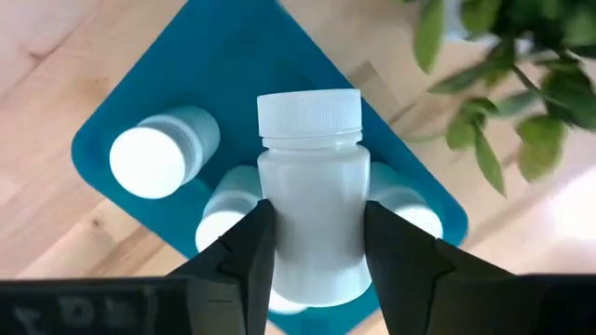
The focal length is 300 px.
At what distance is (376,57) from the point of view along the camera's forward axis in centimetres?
20.0

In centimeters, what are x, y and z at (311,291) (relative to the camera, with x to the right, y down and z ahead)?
(0.5, 4.2, 9.9)

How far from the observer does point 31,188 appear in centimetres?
21.6

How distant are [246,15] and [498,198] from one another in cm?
23.1

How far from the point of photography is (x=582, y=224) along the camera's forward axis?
24.6 cm

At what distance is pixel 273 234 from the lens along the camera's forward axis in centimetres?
9.3

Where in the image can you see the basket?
[130,106]

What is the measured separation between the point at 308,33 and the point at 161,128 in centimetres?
11.3

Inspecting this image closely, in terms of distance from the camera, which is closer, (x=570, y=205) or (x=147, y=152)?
(x=147, y=152)

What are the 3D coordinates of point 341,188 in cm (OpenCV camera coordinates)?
(1.4, 0.7, 9.2)

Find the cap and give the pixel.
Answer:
[309,110]

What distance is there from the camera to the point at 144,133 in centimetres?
13.4

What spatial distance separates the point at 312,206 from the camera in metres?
0.093

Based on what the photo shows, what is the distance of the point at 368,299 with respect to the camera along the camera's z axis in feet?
0.625

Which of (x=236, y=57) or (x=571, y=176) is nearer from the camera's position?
(x=236, y=57)

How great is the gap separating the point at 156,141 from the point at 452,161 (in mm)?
200

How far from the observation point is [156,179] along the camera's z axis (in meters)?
0.142

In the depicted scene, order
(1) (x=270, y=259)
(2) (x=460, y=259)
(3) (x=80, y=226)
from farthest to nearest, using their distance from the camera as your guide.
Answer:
1. (3) (x=80, y=226)
2. (1) (x=270, y=259)
3. (2) (x=460, y=259)

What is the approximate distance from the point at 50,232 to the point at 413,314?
0.873 feet

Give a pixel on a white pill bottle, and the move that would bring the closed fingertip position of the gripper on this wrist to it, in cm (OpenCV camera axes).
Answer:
(310, 194), offset (-0.6, -0.9, -1.7)
